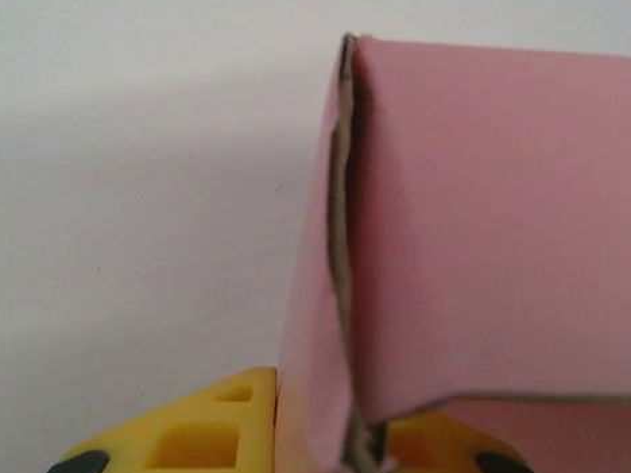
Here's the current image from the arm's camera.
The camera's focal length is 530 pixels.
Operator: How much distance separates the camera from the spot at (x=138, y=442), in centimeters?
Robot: 6.7
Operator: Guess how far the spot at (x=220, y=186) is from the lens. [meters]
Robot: 0.160
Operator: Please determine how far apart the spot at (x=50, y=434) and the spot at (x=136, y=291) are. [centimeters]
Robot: 3.9
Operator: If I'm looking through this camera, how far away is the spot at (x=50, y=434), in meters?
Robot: 0.124
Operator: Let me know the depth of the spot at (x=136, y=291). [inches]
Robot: 5.6
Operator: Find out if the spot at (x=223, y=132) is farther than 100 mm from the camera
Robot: yes
